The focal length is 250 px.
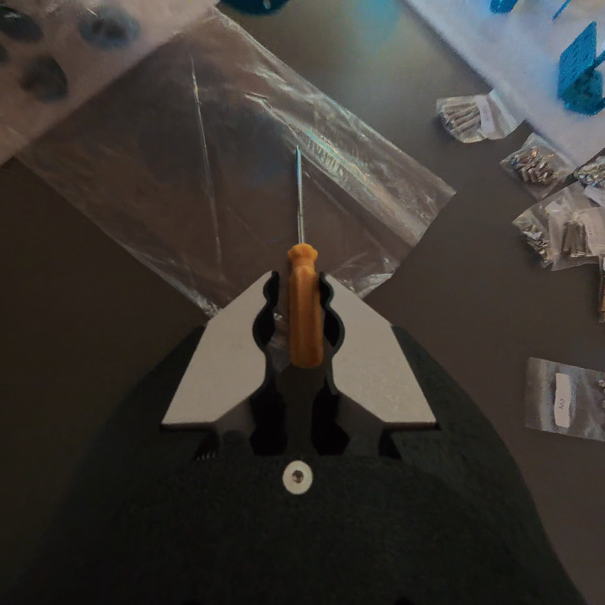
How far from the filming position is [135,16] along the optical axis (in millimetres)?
185

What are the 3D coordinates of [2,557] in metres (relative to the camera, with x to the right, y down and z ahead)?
(-0.134, 0.114, 0.113)

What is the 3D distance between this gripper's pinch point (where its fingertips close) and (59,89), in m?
0.202

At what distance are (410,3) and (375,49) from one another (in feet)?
0.212

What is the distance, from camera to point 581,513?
14.0cm

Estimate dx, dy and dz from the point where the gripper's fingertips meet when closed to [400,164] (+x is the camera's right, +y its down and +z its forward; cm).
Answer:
(7.0, -8.2, 2.7)

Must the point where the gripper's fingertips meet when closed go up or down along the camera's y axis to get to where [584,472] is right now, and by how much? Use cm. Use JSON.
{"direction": "down", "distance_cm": 11.3}

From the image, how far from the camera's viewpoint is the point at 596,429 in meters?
0.151

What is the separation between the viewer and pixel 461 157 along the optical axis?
7.32 inches

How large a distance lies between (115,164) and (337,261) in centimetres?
15.2

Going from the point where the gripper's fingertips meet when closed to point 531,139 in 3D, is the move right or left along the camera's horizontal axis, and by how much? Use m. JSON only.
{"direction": "right", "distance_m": 0.172}

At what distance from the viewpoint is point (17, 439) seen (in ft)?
0.405

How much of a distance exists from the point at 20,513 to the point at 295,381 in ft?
0.456

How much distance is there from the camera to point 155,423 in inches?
2.49

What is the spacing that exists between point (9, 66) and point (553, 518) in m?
0.428

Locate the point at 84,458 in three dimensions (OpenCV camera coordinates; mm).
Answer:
(-107, 77, 124)

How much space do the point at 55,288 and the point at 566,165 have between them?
34.8 centimetres

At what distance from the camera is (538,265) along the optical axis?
17.2 cm

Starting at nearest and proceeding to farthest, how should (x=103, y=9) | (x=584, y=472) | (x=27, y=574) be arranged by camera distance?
1. (x=27, y=574)
2. (x=584, y=472)
3. (x=103, y=9)

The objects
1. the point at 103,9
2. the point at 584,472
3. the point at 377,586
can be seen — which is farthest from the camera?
the point at 103,9

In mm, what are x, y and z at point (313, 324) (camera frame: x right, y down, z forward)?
(6, 12, 137)

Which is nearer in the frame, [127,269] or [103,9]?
[127,269]

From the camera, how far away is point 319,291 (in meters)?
0.144

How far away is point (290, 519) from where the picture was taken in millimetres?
44

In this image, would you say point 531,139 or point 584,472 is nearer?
point 584,472

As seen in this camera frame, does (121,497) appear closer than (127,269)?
Yes

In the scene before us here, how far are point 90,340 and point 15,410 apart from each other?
0.045 m
